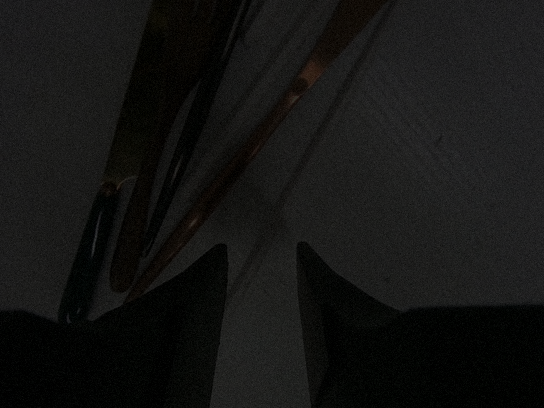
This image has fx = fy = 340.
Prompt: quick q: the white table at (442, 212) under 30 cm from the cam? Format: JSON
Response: {"result": true}

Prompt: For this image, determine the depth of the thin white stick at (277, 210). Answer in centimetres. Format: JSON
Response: {"result_cm": 16.2}

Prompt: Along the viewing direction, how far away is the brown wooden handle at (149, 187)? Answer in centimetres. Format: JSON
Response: {"result_cm": 15.6}

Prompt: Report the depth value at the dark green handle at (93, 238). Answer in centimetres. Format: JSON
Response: {"result_cm": 16.2}

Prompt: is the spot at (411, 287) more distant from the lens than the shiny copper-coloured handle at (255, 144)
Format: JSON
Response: {"result": true}

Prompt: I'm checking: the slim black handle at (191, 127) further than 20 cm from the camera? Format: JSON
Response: {"result": false}

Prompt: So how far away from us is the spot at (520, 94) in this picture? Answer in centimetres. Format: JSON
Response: {"result_cm": 14.4}

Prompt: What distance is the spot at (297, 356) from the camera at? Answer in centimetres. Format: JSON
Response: {"result_cm": 19.4}

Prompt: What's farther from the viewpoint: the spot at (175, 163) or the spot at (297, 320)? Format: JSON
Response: {"result": "spot at (297, 320)"}

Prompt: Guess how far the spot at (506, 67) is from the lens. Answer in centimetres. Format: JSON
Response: {"result_cm": 14.0}

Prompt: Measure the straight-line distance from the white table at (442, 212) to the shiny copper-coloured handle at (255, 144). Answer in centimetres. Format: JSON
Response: {"result_cm": 9.6}

